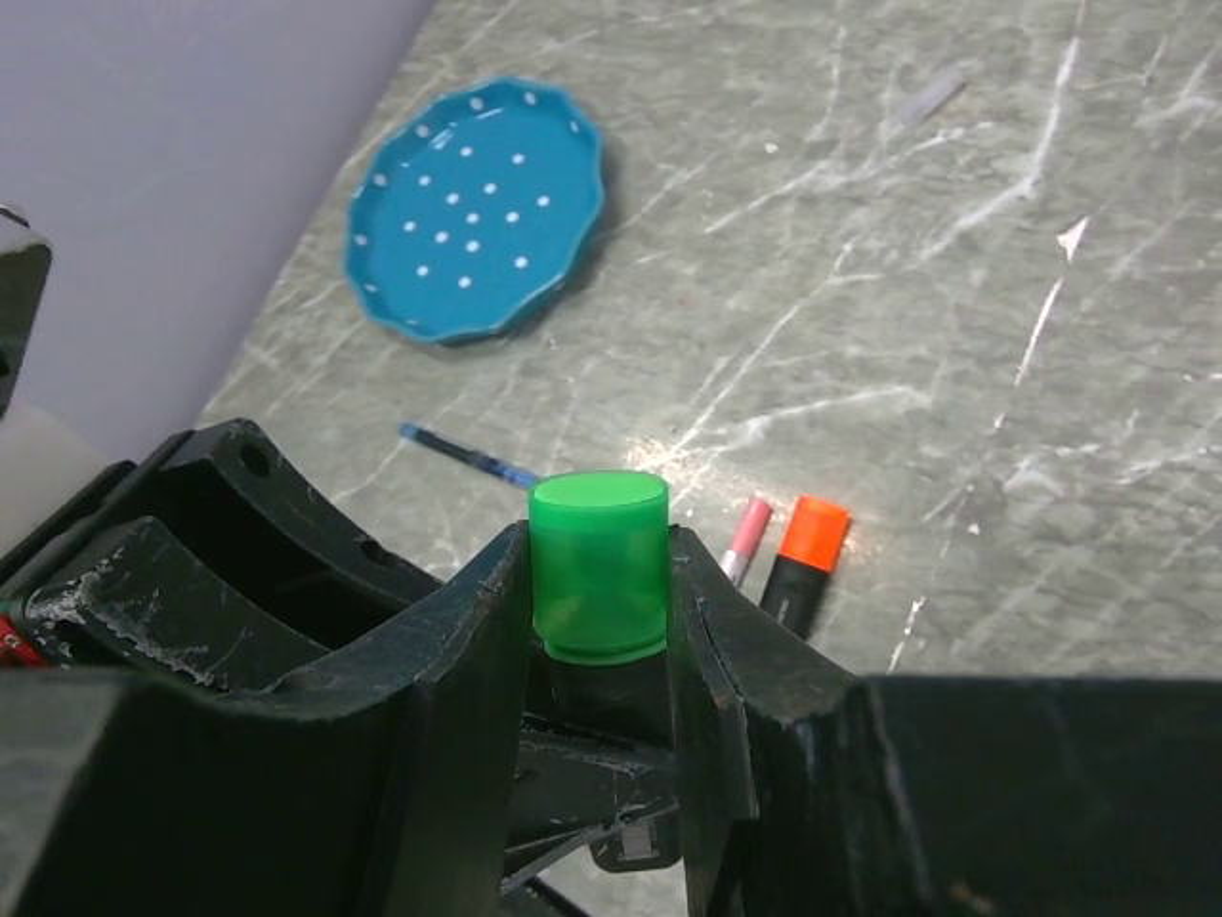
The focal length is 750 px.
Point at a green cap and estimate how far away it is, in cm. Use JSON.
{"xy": [600, 554], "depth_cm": 13.4}
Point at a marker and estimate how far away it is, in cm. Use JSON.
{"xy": [804, 564], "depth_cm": 36.8}
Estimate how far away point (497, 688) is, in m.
0.097
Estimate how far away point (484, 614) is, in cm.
9.7
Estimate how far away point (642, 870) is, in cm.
18.1
